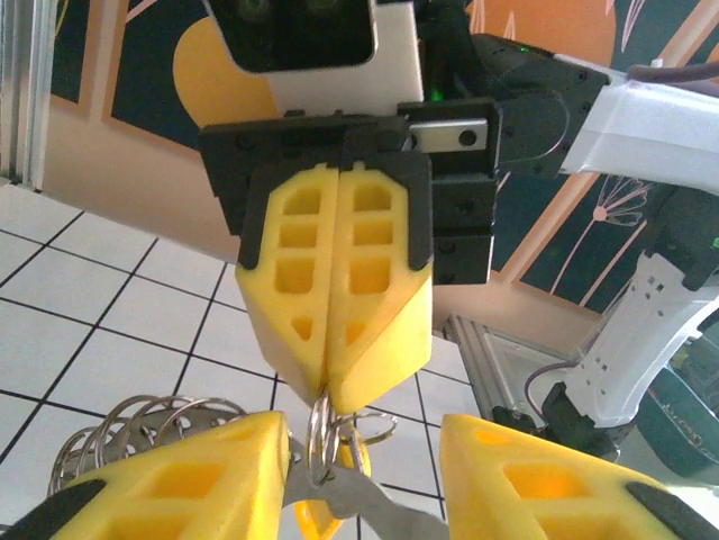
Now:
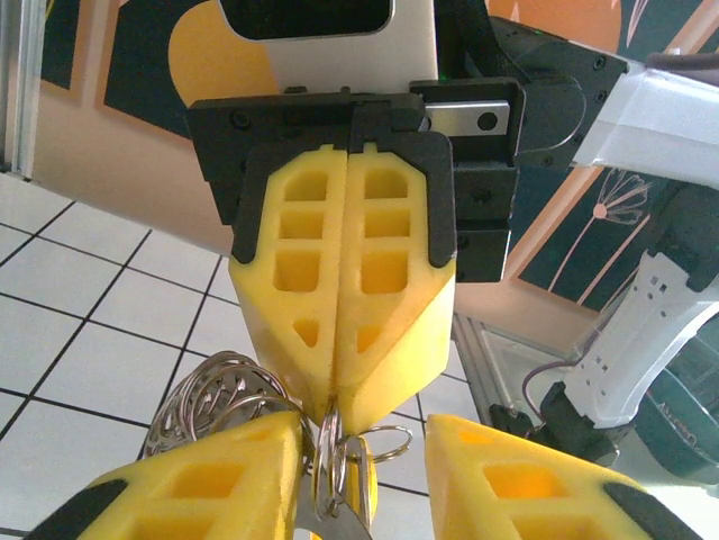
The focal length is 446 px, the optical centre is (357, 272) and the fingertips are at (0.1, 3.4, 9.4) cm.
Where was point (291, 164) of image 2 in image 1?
[290, 182]
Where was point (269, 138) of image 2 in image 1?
[270, 158]
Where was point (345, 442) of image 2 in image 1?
[338, 425]
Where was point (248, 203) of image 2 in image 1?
[252, 216]
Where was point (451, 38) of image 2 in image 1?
[439, 59]
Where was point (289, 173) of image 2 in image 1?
[288, 190]
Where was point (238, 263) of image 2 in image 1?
[243, 269]
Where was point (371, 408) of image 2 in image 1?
[356, 393]
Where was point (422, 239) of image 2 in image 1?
[403, 245]
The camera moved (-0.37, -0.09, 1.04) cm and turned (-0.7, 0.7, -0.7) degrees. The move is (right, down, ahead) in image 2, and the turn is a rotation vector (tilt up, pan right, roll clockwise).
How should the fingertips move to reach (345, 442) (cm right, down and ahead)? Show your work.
Match in image 1: (338, 425)
Lens distortion: small
With the camera's turn undone = (338, 425) rotated by (0.7, -0.7, 0.7) degrees = (331, 419)
Shift in y = 419 - 442 = -23 px
Pixels from centre = 419 - 272 = 147 px
Depth = (focal length × move down - pixels from centre × move ahead) / shift = (446 × (-0.09) - 147 × 1.04) / (-23) = (-40.14 - 152.88) / (-23) = -193.02 / (-23) = 8.4 cm
Right of the camera = (x - centre x) × depth / focal length = (345 - 357) × 8.4 / 446 = -0.2 cm
Down from the camera = (y - centre y) × depth / focal length = (442 - 272) × 8.4 / 446 = 3.2 cm
From the fingertips = (right, down, depth) - fingertips = (-0.2, 3.2, 8.4) - (0.1, 3.4, 9.4) = (-0.3, -0.2, -1.0) cm
Between the fingers? yes
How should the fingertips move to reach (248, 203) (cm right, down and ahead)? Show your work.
Match in image 1: (252, 216)
Lens distortion: small
With the camera's turn undone = (252, 216) rotated by (0.7, -0.7, 0.7) degrees = (247, 209)
Shift in y = 209 - 203 = 6 px, too small to triangulate
Estimated depth ≈ 10.9 cm
Right of the camera = (x - centre x) × depth / focal length = (248 - 357) × 10.9 / 446 = -2.7 cm
Down from the camera = (y - centre y) × depth / focal length = (203 - 272) × 10.9 / 446 = -1.7 cm
From the fingertips = (right, down, depth) - fingertips = (-2.7, -1.7, 10.9) - (0.1, 3.4, 9.4) = (-2.8, -5.1, 1.5) cm
Between the fingers? no
